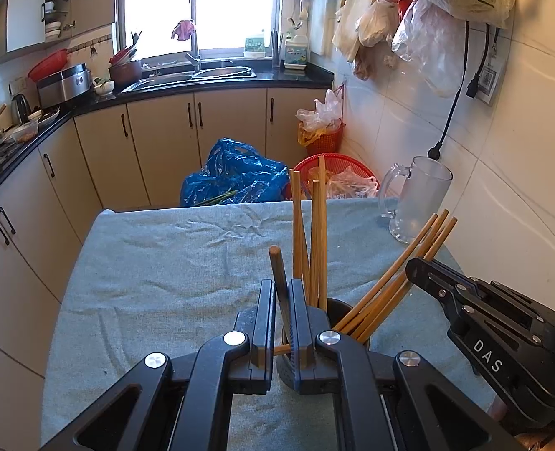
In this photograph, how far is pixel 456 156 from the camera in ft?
1.655

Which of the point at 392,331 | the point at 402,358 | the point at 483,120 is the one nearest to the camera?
the point at 402,358

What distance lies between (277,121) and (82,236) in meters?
1.264

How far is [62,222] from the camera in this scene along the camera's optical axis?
94.3 centimetres

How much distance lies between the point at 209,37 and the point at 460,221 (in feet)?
5.824

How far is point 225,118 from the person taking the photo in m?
1.209

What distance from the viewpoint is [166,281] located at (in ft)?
1.156

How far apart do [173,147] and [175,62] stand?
0.739 meters

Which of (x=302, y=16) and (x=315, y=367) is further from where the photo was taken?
(x=302, y=16)

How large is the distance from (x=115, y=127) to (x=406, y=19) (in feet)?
4.423

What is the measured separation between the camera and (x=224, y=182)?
0.789m

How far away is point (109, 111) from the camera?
1023mm

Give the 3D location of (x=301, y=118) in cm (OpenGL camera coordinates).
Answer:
(10.8, 49.1, -110.6)

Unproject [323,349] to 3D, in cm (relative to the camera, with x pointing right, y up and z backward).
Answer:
(1.5, -4.0, -7.6)

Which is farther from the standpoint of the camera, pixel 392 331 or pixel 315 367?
pixel 392 331

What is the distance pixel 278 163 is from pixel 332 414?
647 millimetres

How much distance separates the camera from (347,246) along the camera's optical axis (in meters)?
0.431

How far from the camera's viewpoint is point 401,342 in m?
0.297

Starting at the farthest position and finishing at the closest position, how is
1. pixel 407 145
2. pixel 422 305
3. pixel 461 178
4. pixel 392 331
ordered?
1. pixel 407 145
2. pixel 461 178
3. pixel 422 305
4. pixel 392 331

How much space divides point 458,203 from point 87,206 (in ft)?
5.629

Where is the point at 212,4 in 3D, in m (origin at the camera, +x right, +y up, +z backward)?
(-0.442, 1.467, -1.198)

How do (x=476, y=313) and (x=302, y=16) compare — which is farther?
(x=302, y=16)

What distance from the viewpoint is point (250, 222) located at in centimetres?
45.9
